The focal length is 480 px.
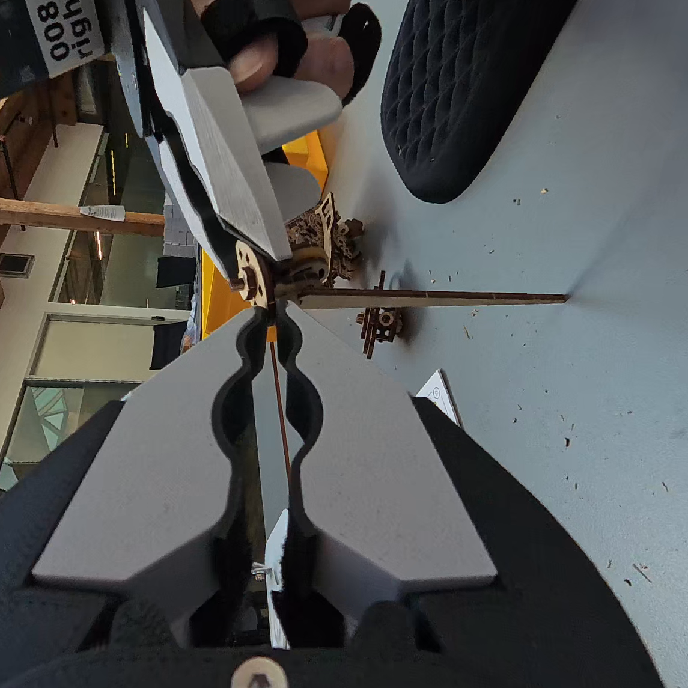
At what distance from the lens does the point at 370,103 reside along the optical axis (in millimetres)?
394

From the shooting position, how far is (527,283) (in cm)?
21.8

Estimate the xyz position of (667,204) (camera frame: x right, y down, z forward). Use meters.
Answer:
(0.096, -0.042, 0.165)

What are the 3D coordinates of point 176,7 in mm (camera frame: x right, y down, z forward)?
(-54, -106, 148)

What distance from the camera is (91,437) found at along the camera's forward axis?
0.081m

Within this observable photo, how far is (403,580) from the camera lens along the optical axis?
0.065 m

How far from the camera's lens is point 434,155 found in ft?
0.846

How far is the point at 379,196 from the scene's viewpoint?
0.369 metres

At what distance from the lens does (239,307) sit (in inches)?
22.86

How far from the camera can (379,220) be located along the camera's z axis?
0.367 m

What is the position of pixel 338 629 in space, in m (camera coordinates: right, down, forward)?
(-0.007, 0.220, 0.373)

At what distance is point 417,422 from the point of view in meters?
0.093
